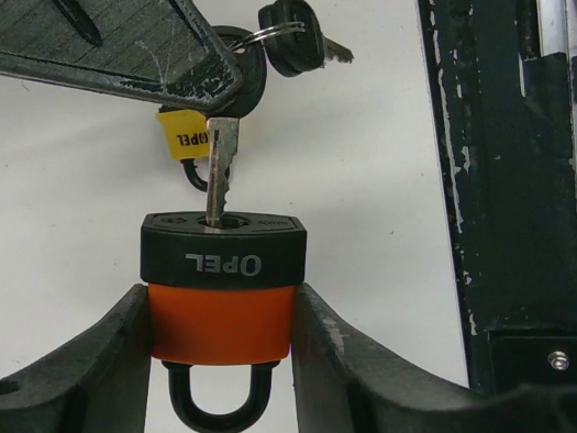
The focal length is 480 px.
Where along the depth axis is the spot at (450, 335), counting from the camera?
That's 32.3 cm.

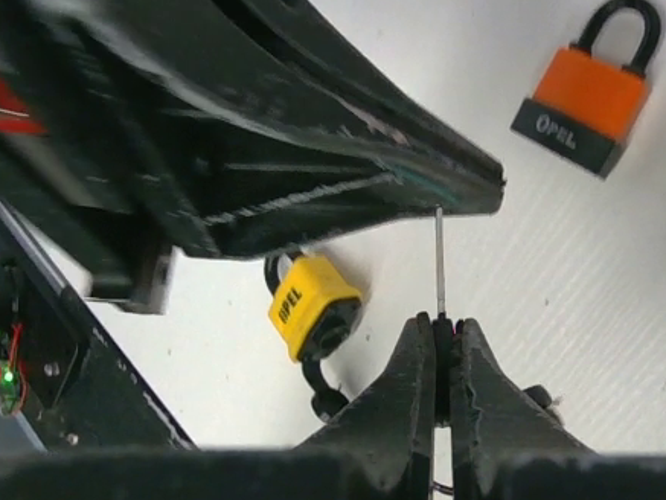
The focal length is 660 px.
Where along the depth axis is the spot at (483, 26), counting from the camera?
That's 30.5 cm.

